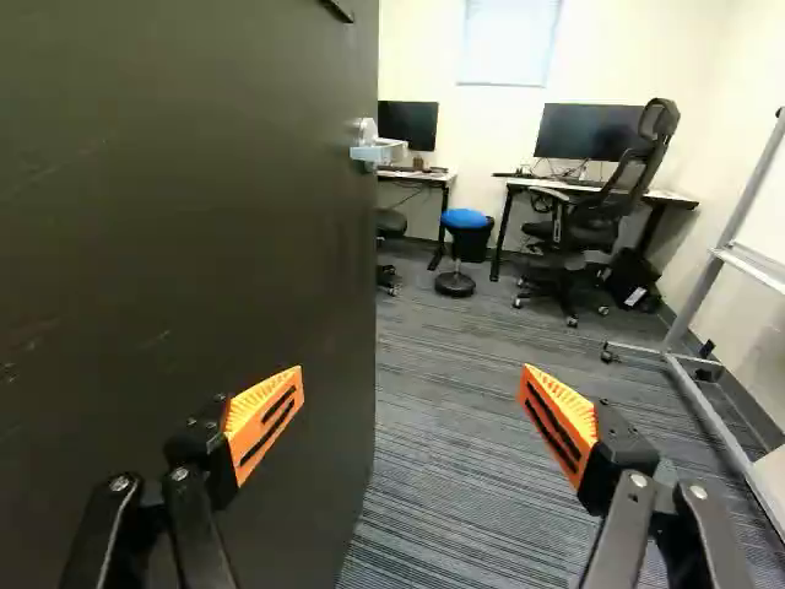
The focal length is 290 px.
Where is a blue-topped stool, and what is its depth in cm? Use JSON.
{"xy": [470, 227], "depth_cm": 189.3}
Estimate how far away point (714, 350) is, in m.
1.534
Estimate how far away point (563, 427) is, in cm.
13.3
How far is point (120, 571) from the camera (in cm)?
8.1
